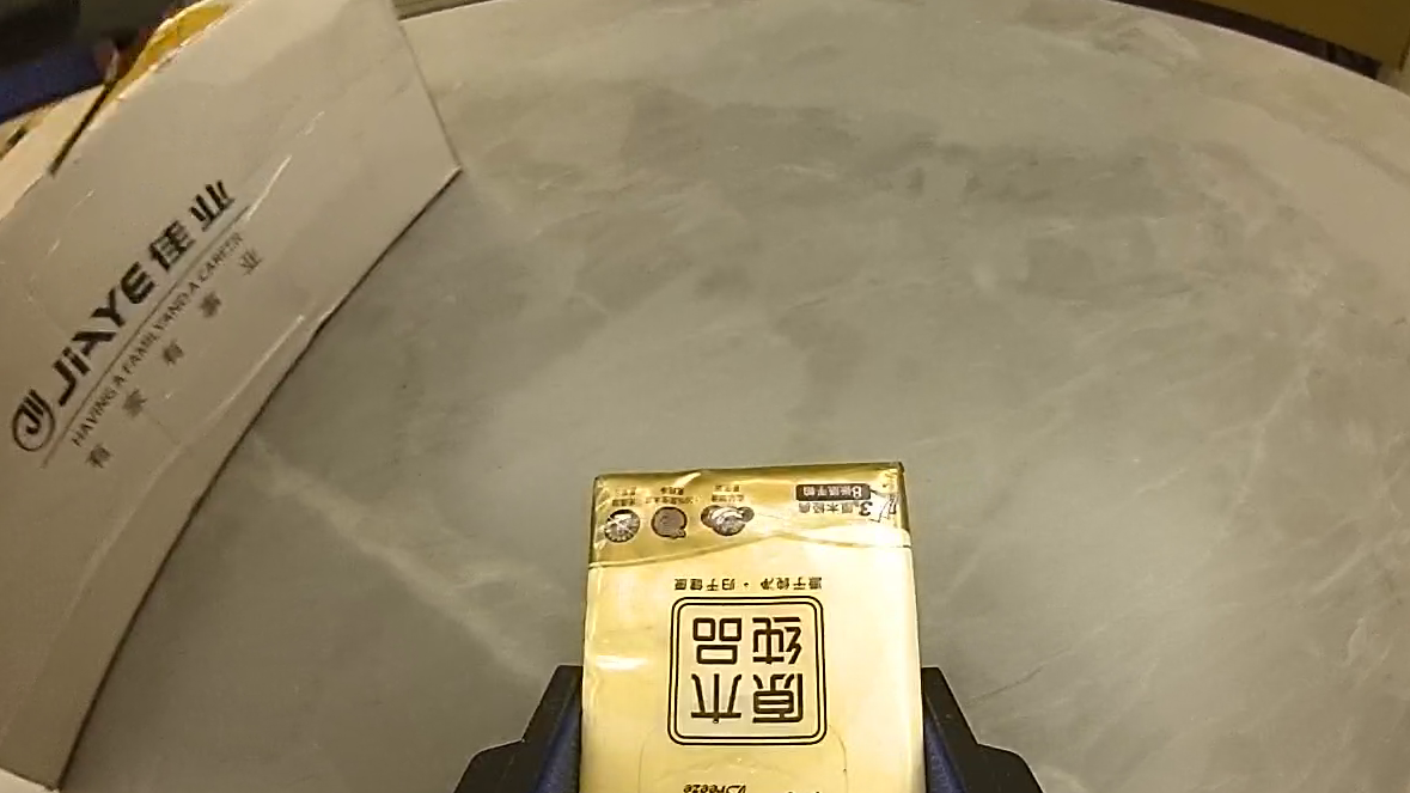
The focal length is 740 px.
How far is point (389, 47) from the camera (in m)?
0.222
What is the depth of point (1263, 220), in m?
0.220
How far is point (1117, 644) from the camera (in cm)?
15.2
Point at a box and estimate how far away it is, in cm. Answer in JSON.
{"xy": [754, 707], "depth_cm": 10.4}
